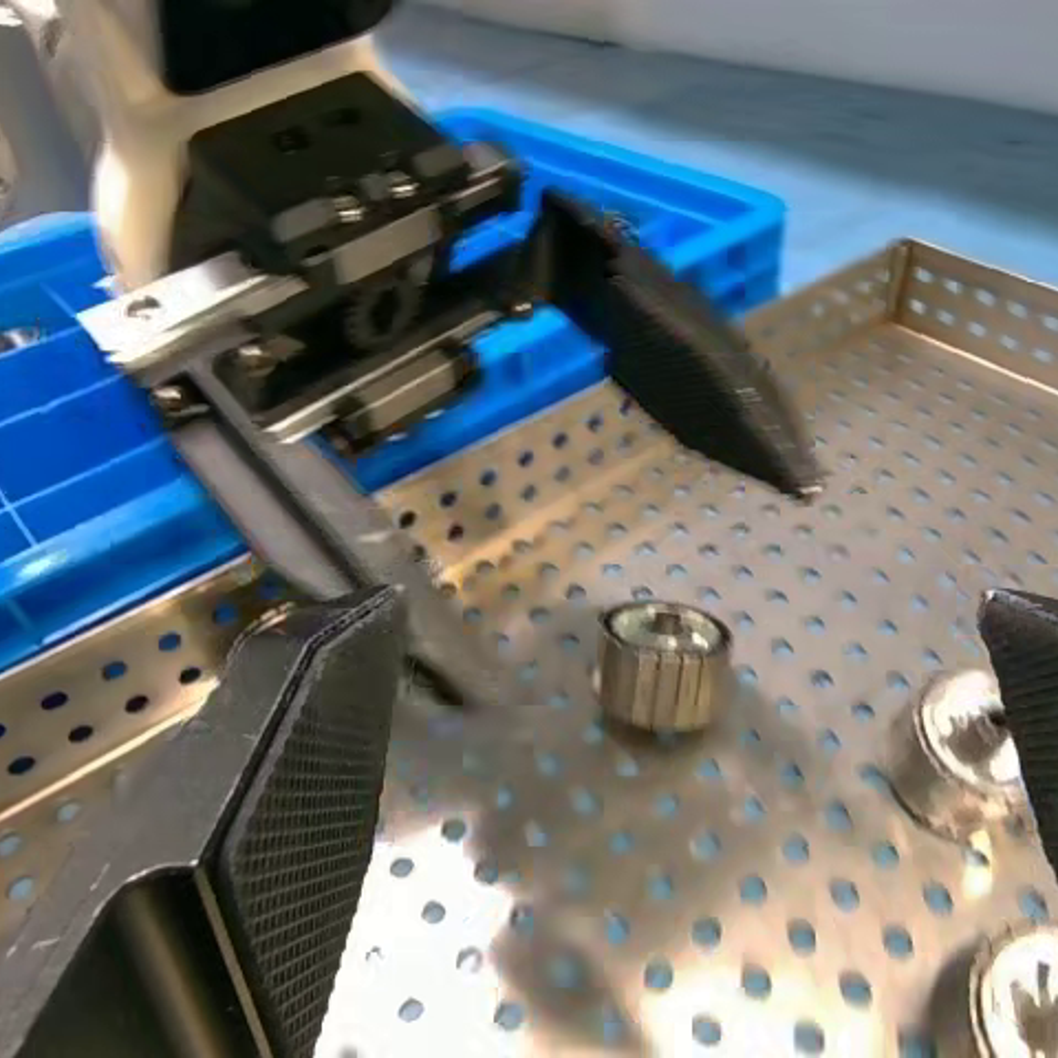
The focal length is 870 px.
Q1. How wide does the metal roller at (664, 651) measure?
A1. Around 0.032 meters across.

